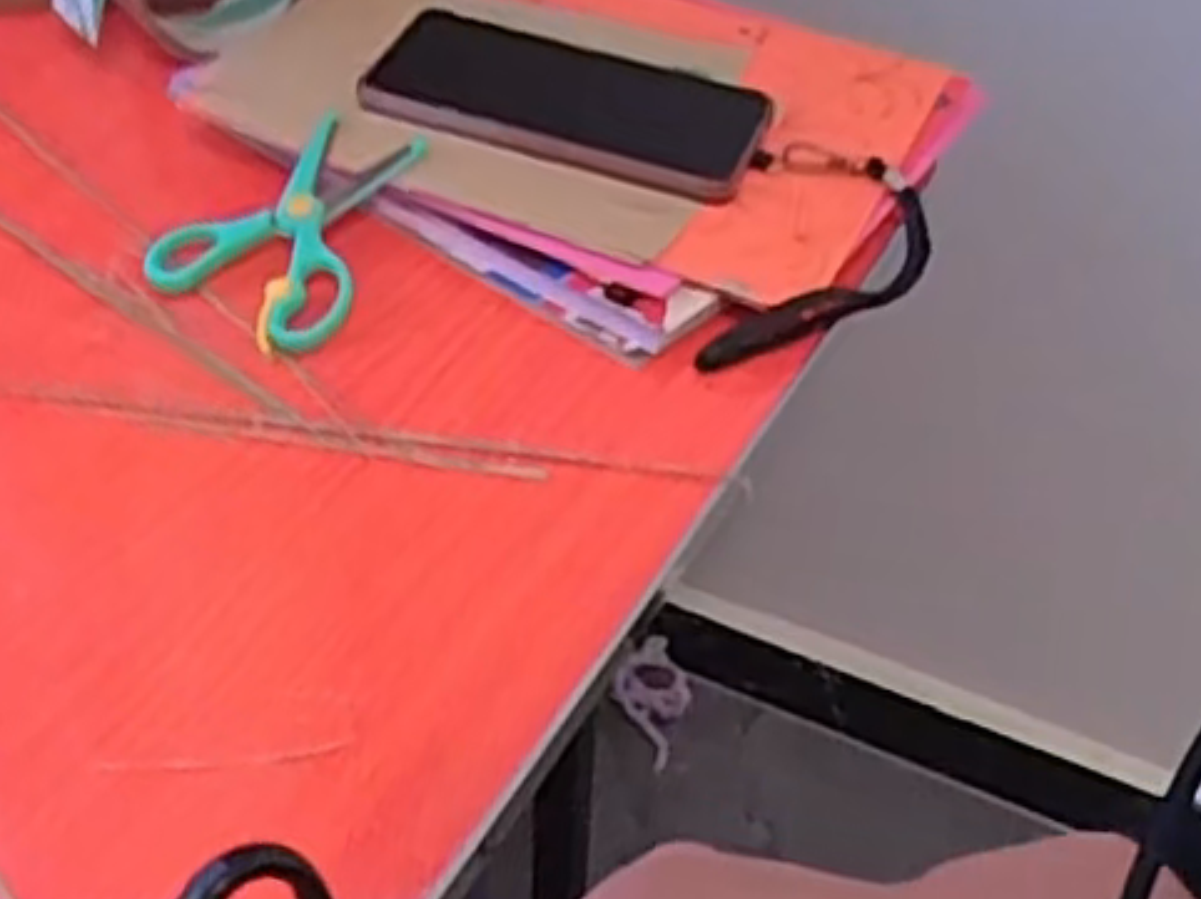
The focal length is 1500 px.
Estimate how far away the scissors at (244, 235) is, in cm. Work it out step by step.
Opposite edges: (413, 139), (310, 353)
Actual span across the line of sight ≈ 9.2 cm
Span in the image = √((413 − 310)² + (353 − 139)²) = 237 px
Depth = focal length × actual span ÷ span in the image = 1500 × 9.2 ÷ 237 = 58.2 cm
